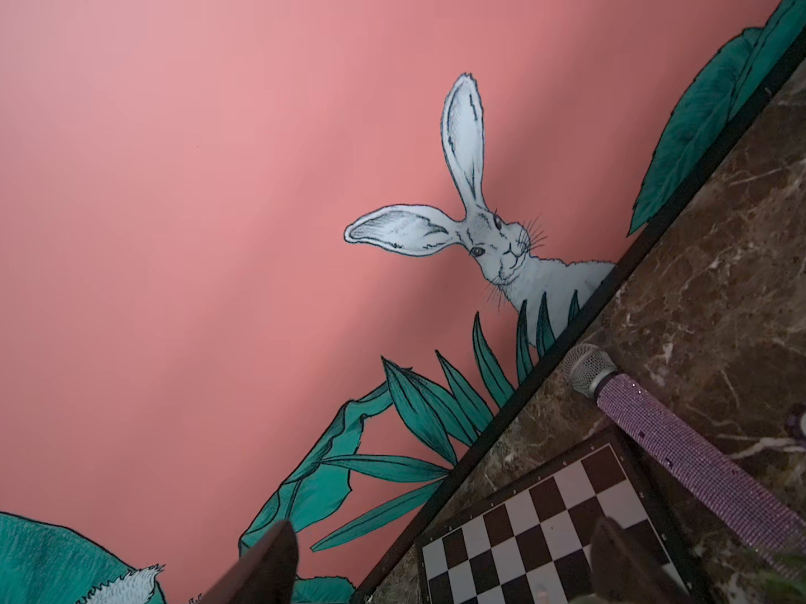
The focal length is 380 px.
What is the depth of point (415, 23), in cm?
28.3
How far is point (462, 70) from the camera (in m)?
0.311
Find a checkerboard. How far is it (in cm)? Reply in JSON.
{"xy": [513, 548], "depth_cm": 38.2}
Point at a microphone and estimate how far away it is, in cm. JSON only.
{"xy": [767, 525], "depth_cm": 26.2}
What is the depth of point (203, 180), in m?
0.271
